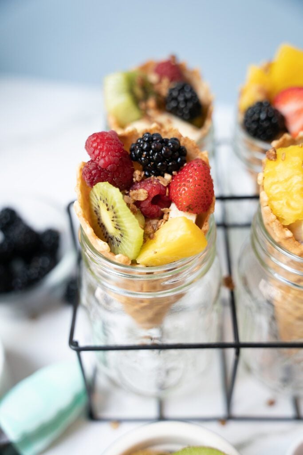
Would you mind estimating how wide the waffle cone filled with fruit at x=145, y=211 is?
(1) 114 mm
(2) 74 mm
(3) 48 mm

2

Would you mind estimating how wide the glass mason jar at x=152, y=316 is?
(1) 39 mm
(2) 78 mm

2

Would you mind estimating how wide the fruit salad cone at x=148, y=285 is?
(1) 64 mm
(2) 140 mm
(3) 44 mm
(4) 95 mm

1

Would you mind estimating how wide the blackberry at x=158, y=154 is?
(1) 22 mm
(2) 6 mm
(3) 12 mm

1

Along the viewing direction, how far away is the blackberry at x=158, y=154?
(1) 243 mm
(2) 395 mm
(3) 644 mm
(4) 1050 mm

2

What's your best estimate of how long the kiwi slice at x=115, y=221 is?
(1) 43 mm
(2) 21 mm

1

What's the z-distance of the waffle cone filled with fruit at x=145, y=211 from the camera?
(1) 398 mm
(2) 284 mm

1

